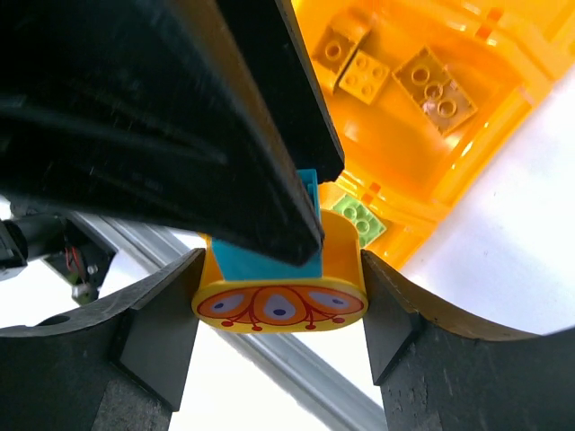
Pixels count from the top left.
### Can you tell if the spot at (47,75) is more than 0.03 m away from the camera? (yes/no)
yes

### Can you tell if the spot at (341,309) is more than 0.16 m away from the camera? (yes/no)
no

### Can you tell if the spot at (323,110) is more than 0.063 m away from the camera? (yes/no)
yes

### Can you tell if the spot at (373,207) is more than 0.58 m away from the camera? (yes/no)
no

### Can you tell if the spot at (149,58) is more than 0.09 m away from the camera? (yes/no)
no

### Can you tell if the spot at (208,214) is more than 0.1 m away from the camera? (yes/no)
no

